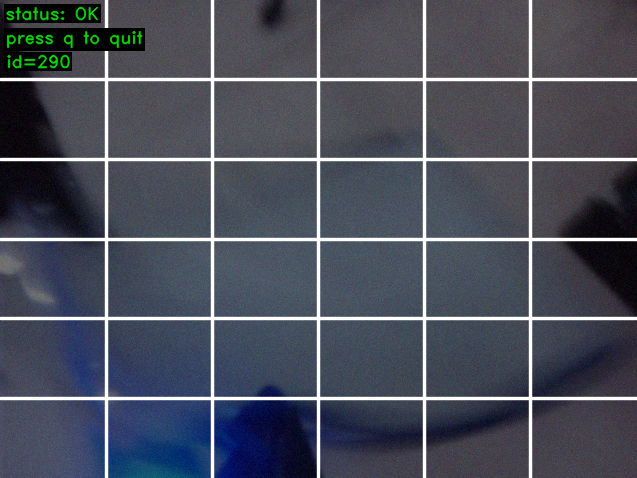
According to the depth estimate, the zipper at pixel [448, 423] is 12.4 inches from the camera.
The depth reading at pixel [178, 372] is 14.2 inches.
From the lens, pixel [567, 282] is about 13.5 inches away.
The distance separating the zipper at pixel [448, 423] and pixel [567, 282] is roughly 5.5 inches.
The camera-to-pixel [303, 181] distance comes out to 16.9 inches.
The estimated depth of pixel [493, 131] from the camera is 16.3 inches.
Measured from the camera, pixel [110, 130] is 20.0 inches away.
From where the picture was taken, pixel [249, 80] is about 19.8 inches away.
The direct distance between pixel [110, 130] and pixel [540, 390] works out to 19.2 inches.
